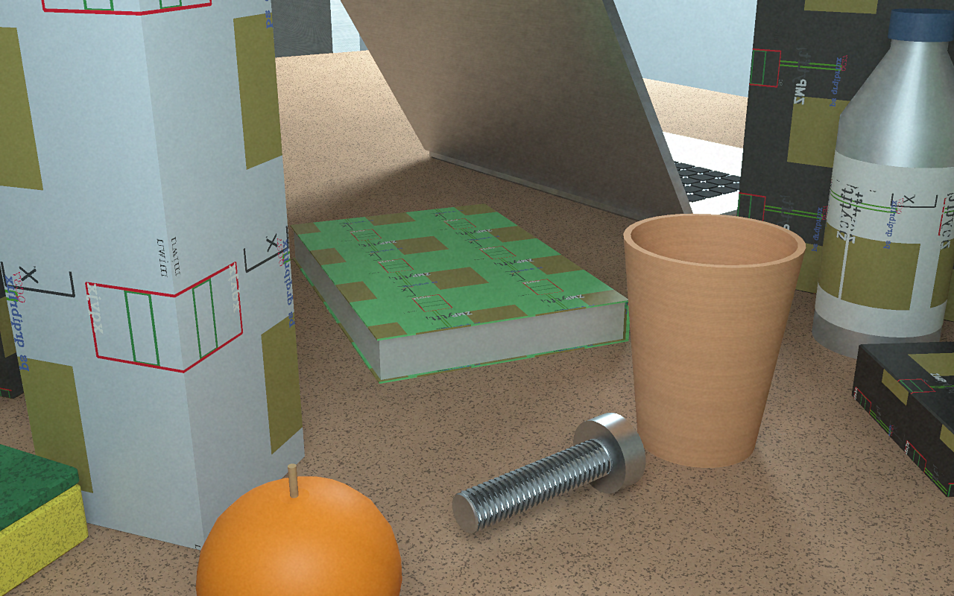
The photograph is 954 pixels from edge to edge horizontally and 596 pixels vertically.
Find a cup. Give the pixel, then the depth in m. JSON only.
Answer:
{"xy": [706, 330], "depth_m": 0.387}

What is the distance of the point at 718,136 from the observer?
1.043 m

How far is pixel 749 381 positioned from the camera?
40.0 centimetres

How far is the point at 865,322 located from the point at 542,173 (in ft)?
1.170

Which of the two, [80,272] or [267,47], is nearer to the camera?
[80,272]

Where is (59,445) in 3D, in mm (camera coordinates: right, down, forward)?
(-156, 55, 369)

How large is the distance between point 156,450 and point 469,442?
140 mm

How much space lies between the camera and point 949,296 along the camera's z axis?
0.562 m

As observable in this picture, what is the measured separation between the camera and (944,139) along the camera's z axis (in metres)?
0.471

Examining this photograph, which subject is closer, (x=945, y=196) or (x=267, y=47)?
(x=267, y=47)

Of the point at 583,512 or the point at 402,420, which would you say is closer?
the point at 583,512

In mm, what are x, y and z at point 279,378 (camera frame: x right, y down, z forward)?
(-79, 32, 396)

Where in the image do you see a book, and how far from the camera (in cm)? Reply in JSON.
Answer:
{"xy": [452, 291], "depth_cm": 54.5}

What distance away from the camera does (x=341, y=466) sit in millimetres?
418

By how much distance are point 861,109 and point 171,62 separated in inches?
13.33

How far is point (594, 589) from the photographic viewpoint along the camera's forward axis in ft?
1.121

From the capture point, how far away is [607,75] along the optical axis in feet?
2.127

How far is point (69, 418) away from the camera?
1.189 feet

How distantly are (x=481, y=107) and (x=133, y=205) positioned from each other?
51.9 cm
